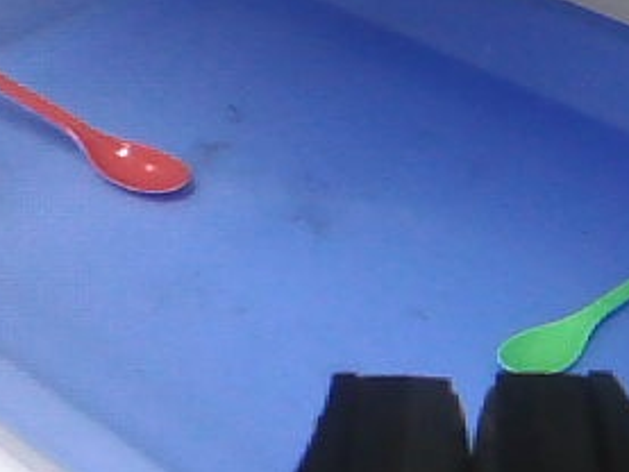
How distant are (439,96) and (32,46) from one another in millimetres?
147

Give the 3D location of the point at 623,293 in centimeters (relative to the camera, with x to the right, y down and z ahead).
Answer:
(8.9, 1.7, 31.8)

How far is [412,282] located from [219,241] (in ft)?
0.193

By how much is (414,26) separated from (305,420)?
199 mm

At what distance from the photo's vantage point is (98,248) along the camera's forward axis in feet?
1.108

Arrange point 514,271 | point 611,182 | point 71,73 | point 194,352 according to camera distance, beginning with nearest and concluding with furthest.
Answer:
point 194,352 → point 514,271 → point 611,182 → point 71,73

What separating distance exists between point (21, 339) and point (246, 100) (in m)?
0.125

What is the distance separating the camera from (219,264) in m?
0.333

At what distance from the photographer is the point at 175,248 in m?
0.338

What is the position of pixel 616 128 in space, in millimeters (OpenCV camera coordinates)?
(107, -38, 391)

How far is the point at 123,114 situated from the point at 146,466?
0.171 metres

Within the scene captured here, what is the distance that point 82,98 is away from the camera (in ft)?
1.302

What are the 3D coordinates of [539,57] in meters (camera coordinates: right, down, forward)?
(0.083, -0.066, 0.406)

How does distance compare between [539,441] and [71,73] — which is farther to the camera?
[71,73]

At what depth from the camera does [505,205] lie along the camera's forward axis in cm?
35.6

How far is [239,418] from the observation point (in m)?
0.290

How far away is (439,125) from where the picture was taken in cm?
39.0

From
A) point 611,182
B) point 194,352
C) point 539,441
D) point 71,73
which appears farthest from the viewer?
point 71,73

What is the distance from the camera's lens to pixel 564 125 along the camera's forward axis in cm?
39.1

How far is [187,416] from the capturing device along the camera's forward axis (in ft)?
0.953

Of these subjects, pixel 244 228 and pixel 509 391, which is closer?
pixel 509 391

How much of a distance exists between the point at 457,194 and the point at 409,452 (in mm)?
262

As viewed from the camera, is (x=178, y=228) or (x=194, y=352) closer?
(x=194, y=352)
